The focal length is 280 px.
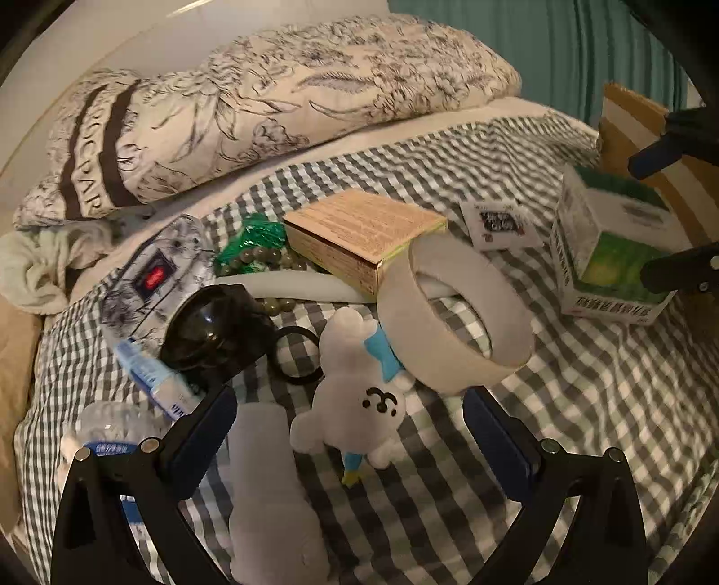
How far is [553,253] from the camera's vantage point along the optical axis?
0.560 feet

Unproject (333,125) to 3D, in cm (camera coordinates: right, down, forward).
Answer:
(-2.4, -26.5, 34.1)

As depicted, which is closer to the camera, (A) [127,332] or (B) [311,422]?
(B) [311,422]

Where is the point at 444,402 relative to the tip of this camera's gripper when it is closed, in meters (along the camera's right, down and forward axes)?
(0.049, 0.014, 0.002)

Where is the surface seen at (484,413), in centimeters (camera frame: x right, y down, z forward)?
(4.7, 3.7, 8.4)

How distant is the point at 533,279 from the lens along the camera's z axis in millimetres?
165

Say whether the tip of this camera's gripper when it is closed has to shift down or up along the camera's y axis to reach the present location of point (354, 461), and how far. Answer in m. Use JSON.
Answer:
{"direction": "down", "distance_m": 0.038}

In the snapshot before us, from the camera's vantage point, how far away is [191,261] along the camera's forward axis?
201 millimetres

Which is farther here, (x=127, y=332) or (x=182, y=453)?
(x=127, y=332)

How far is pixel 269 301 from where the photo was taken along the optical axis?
19.1 cm

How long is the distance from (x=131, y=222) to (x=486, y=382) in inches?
23.21

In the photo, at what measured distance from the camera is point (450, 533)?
9.2 cm

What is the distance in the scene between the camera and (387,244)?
15.6cm

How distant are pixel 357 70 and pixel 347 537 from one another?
0.53m

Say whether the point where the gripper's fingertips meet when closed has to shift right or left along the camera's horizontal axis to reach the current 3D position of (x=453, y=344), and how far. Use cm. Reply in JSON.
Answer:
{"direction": "right", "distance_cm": 4.1}

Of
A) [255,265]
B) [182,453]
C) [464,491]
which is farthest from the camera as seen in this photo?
[255,265]

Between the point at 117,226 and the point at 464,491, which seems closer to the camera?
the point at 464,491

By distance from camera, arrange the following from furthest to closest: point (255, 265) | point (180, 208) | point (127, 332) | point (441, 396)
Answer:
point (180, 208)
point (255, 265)
point (127, 332)
point (441, 396)

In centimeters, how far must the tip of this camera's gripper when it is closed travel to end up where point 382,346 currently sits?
2.3

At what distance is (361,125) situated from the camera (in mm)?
366

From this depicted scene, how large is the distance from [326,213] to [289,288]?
0.199ft

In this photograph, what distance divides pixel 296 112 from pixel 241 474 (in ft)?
1.29

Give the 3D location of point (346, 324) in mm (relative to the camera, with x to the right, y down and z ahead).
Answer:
(-2, 8, 138)

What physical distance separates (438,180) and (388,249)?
0.16 metres

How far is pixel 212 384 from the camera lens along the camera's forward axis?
0.510ft

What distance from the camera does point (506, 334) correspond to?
0.14m

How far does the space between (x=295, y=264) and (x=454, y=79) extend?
0.49 m
